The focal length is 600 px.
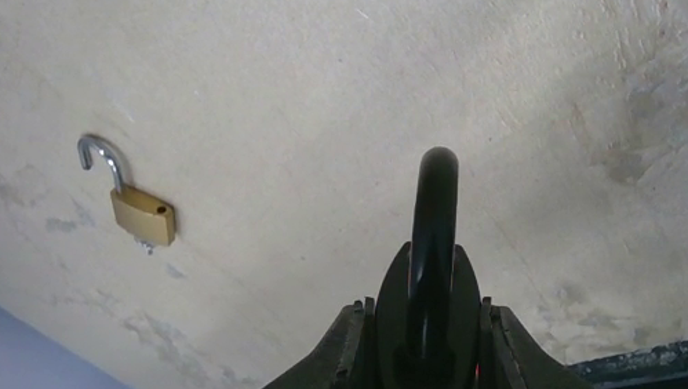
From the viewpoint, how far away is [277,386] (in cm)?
9.3

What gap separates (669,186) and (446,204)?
0.14m

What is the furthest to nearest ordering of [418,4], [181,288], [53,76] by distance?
[181,288], [53,76], [418,4]

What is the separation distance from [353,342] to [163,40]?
0.20m

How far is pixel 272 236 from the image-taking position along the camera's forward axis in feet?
1.16

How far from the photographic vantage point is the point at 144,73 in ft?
0.98

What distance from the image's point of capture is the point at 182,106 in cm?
30.4

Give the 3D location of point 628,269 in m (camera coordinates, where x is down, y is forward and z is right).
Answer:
(0.033, 0.247, 0.125)

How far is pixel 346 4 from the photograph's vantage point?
219 mm

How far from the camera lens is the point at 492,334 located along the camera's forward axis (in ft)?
0.38

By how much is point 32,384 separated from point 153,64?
55.7 centimetres

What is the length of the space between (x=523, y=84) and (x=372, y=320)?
0.386 feet

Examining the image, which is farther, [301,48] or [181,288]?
[181,288]

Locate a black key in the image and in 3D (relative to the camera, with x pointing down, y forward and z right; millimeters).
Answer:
(433, 225), at (6, 117, 18)

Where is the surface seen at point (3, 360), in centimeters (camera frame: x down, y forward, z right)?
(18.0, 70.5, -36.3)

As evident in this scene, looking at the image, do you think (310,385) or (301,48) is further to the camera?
(301,48)

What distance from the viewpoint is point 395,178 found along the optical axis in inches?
10.74

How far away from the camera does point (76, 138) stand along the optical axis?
0.37m
